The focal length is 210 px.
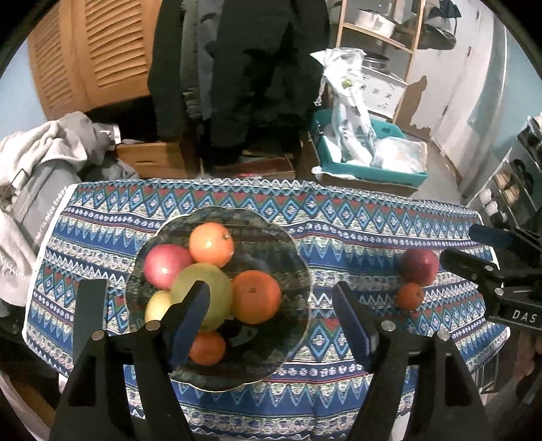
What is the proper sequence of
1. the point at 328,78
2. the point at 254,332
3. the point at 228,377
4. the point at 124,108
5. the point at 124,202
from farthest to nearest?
1. the point at 124,108
2. the point at 328,78
3. the point at 124,202
4. the point at 254,332
5. the point at 228,377

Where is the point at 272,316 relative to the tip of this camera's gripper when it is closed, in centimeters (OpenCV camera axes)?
(0.4, 7.0, 10.3)

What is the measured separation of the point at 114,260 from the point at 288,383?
328 millimetres

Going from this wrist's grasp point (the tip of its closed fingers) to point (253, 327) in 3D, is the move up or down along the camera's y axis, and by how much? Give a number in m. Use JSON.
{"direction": "down", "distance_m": 0.092}

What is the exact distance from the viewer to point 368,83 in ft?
1.723

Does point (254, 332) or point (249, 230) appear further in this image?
point (249, 230)

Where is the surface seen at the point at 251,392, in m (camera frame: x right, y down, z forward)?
(-0.023, 0.203, 0.200)

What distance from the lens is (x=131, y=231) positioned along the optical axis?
12.07 inches

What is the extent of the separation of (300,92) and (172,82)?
341mm

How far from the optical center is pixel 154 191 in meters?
0.343

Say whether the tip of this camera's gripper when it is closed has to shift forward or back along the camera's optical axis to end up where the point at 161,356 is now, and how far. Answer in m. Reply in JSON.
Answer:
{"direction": "back", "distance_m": 0.071}

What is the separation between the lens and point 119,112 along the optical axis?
0.619 m

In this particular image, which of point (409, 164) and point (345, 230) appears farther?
point (409, 164)

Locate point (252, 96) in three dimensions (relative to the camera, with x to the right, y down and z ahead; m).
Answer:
(-0.044, -0.339, 0.455)

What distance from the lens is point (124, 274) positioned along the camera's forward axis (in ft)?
0.911

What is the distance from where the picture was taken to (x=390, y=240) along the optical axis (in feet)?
1.123

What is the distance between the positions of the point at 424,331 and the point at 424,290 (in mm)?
80

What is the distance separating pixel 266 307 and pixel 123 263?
0.829 feet

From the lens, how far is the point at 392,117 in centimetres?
61.5

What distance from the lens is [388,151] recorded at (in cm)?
50.3

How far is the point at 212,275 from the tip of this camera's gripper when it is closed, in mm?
97

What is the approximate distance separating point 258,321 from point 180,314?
165 millimetres

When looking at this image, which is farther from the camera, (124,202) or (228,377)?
(124,202)

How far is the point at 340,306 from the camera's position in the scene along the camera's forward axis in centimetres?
10.0

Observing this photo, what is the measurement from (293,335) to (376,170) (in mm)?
448

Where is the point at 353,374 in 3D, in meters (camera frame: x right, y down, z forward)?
(0.109, 0.189, 0.206)

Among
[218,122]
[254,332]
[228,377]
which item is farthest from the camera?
[218,122]
